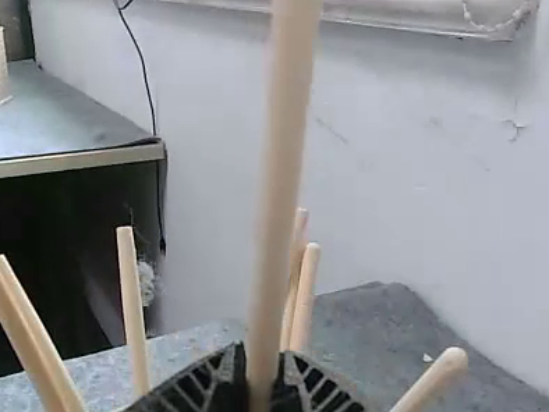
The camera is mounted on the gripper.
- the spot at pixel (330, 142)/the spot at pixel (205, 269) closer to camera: spot at pixel (330, 142)
